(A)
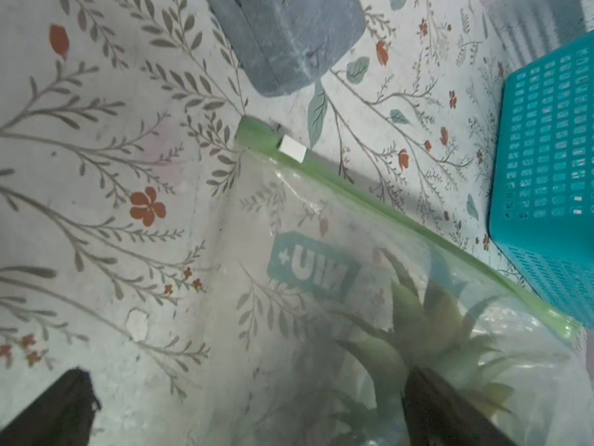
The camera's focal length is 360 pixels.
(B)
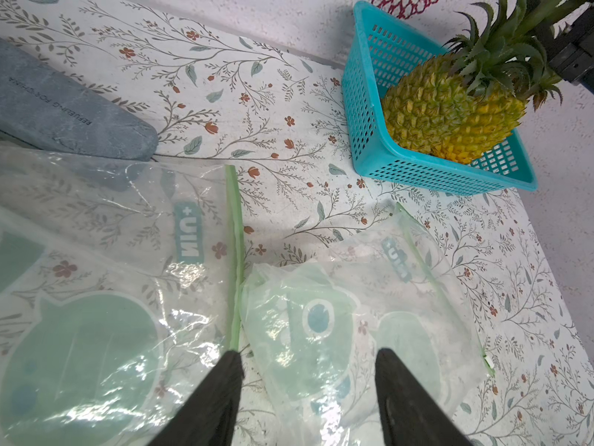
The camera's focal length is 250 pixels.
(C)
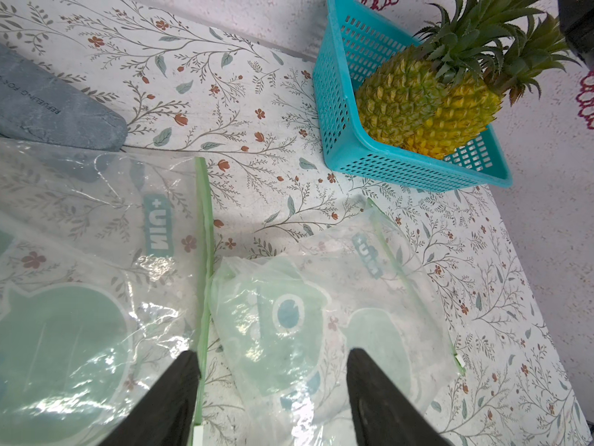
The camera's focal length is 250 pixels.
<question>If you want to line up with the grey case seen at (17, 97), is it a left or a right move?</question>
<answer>left</answer>
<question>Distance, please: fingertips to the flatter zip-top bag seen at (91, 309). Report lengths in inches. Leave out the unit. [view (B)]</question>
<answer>8.7</answer>
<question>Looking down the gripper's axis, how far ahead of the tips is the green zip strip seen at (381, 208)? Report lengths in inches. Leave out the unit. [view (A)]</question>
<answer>4.4</answer>
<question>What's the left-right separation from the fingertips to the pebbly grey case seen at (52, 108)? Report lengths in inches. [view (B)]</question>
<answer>left by 9.2</answer>
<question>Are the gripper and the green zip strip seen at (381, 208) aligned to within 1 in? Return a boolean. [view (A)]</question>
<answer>False</answer>
